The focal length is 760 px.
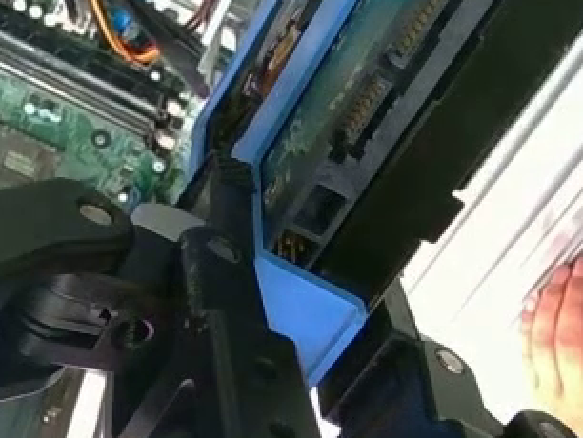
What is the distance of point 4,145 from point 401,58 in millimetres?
390

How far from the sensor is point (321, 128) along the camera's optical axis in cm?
13.5

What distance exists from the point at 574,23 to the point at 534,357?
467 millimetres

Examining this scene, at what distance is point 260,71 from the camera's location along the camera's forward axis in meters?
0.19

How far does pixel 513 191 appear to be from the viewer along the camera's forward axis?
0.52 meters

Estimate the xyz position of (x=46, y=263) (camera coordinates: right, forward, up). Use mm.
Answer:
(-33, 99, -6)

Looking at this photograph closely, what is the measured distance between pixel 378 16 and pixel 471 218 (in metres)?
0.41

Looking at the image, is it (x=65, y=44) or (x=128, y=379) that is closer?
(x=128, y=379)

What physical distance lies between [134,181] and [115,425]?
37.9 cm

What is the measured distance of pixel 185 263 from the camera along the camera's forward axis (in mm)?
111

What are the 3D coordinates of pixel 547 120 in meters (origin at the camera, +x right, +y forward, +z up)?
(0.162, 0.494, 0.061)

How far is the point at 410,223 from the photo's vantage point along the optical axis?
0.13m

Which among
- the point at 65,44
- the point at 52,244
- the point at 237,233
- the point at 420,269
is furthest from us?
the point at 420,269

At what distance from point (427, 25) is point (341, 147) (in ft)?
0.08

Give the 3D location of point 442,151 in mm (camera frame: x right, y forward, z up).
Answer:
(24, 123, 11)

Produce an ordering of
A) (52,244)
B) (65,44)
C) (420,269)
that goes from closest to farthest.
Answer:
(52,244) → (65,44) → (420,269)

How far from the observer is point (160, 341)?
11.1cm

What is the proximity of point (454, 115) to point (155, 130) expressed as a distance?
34.8 cm

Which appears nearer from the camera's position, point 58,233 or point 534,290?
point 58,233

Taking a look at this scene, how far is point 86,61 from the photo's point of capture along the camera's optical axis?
0.43 m

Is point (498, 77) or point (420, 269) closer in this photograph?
point (498, 77)

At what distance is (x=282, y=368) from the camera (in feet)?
0.31

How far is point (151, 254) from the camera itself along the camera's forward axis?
0.12 m
